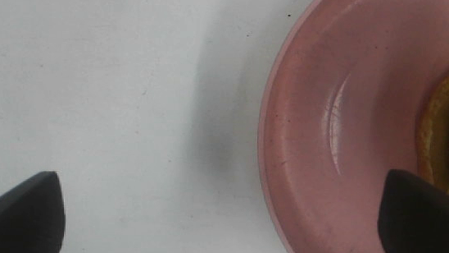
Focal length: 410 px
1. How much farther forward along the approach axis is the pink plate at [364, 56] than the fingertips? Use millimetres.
About 118 millimetres
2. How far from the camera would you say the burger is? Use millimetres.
About 201 millimetres
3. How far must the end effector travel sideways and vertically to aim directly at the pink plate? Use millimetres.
Right 82 millimetres / up 10 millimetres
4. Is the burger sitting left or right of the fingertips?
Right
